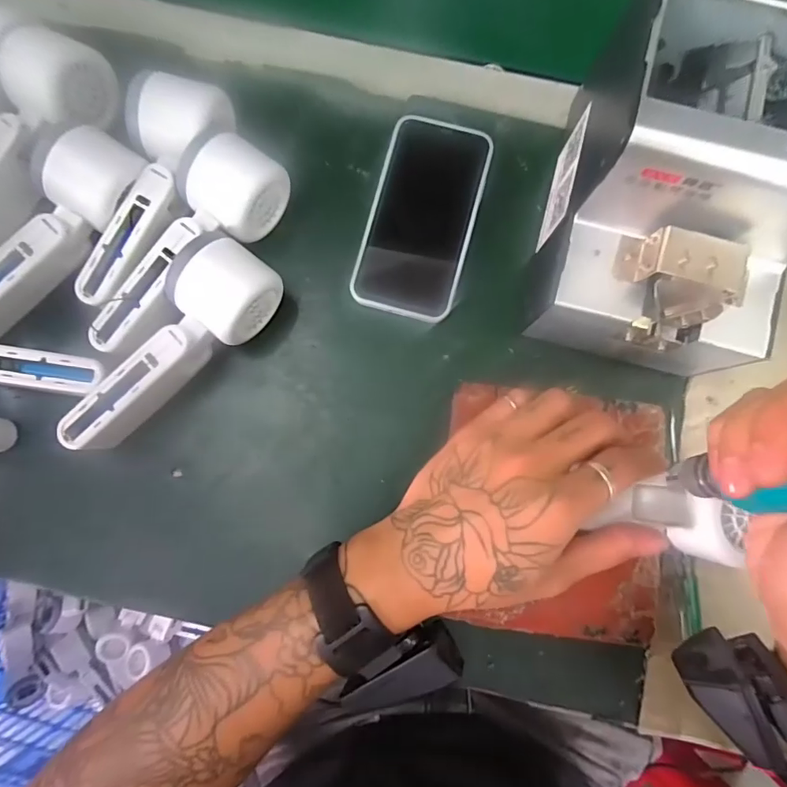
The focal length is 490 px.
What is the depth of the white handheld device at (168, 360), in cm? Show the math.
Edges: (233, 238), (80, 450)
Physical size across the line of sight ≈ 17.1 cm
Apparent size = sqrt((233 - 80)^2 + (450 - 238)^2) = 261 px
Distance = focal length * physical size / apparent size = 490 * 17.1 / 261 = 32.1 cm
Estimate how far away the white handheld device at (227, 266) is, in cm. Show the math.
Edges: (239, 136), (104, 353)
Physical size across the line of sight ≈ 17.2 cm
Apparent size = sqrt((239 - 104)^2 + (353 - 136)^2) = 256 px
Distance = focal length * physical size / apparent size = 490 * 17.2 / 256 = 32.9 cm
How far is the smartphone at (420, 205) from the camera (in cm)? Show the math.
Edges: (448, 123), (395, 313)
Physical size across the line of sight ≈ 14.2 cm
Apparent size = sqrt((448 - 395)^2 + (313 - 123)^2) = 197 px
Distance = focal length * physical size / apparent size = 490 * 14.2 / 197 = 35.3 cm
